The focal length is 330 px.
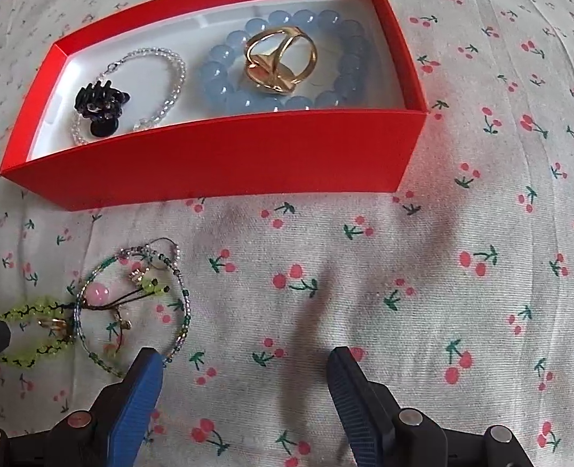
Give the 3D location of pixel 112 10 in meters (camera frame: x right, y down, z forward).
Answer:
(-0.145, -0.206, 0.213)

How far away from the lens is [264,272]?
138 millimetres

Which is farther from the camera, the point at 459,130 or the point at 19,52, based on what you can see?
the point at 19,52

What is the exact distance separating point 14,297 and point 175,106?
158 mm

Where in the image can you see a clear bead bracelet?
(171,68)

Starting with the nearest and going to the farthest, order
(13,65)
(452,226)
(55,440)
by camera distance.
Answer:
(55,440) < (452,226) < (13,65)

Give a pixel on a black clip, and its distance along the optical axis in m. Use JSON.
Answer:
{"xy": [98, 103], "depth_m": 0.119}

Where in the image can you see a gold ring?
(281, 58)

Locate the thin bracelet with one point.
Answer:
(133,304)

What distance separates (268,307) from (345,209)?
0.053m

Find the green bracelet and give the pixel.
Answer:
(41, 330)

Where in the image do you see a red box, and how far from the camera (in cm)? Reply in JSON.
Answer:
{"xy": [214, 159], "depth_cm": 11.9}

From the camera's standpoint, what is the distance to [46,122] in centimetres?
13.5

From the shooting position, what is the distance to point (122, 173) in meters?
0.125

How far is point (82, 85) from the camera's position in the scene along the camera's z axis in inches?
5.72

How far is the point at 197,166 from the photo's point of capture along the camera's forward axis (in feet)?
0.404

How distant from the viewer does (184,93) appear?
0.131m

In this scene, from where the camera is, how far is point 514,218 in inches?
4.83

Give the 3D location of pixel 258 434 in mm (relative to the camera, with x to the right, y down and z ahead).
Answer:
(-10, 81, 115)

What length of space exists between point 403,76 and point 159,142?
8.9 cm

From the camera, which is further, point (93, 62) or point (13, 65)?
point (13, 65)

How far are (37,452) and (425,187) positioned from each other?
168mm

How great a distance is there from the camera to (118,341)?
0.136m
